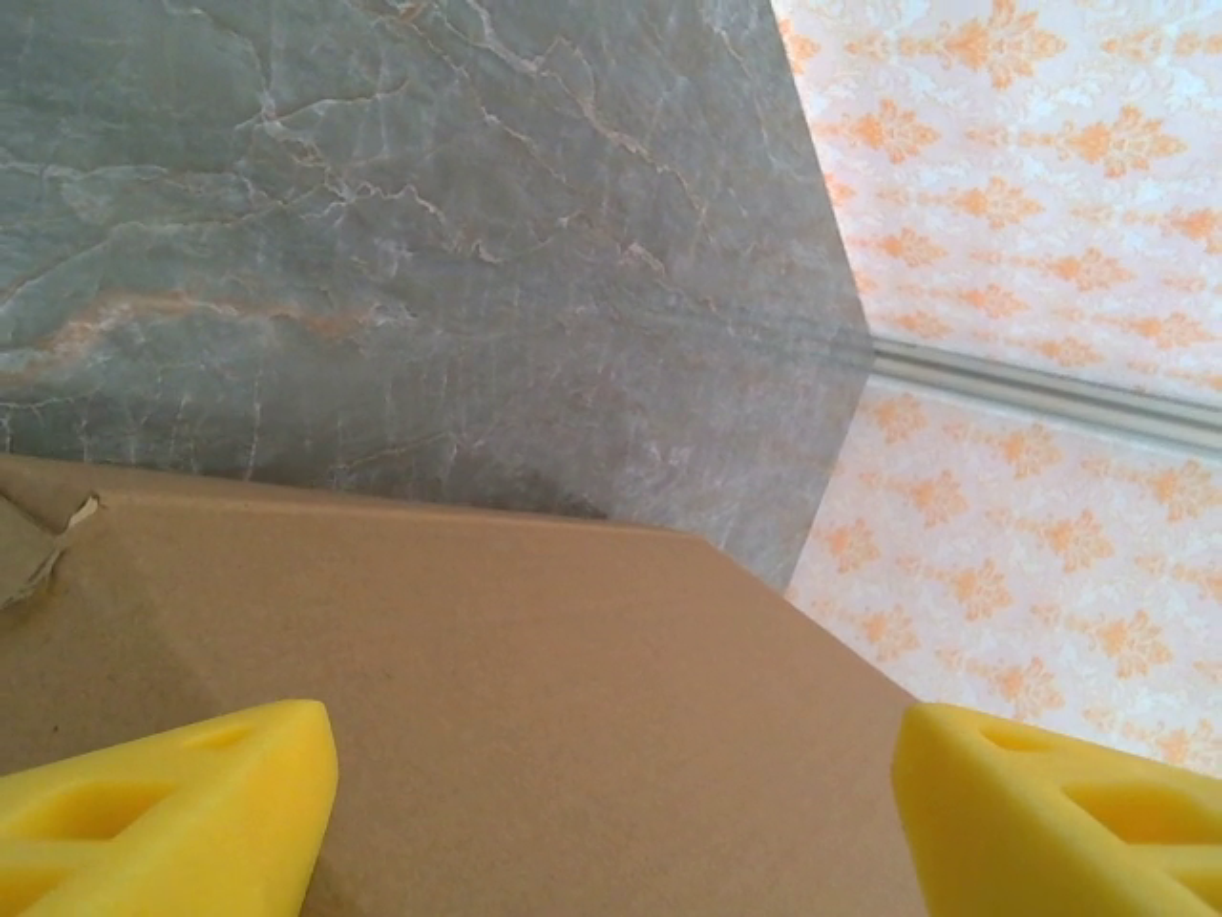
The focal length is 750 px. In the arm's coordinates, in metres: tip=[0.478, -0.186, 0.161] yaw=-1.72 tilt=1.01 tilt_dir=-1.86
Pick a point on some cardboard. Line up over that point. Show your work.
Cardboard: pixel (499, 715)
Where the gripper would land: (155, 491)
Offset right in the image ~ 0.018 m
Offset up in the image ~ -0.039 m
Image right, in the arm's axes = (cos(yaw), sin(yaw)) = (cos(-1.72), sin(-1.72)) = (-0.149, -0.989)
Image up, in the arm's axes = (-sin(yaw), cos(yaw)) = (0.989, -0.149)
Move = offset right * image right + offset up * image up = 0.018 * (-0.149, -0.989) + (-0.039) * (0.989, -0.149) = (-0.041, -0.012) m
New position = tip + move = (0.478, -0.186) + (-0.041, -0.012) = (0.437, -0.198) m
Distance to move = sqrt((-0.041)**2 + (-0.012)**2) = 0.043 m
Lined up before moving (within 0.02 m)? 0.043 >= 0.02, so no
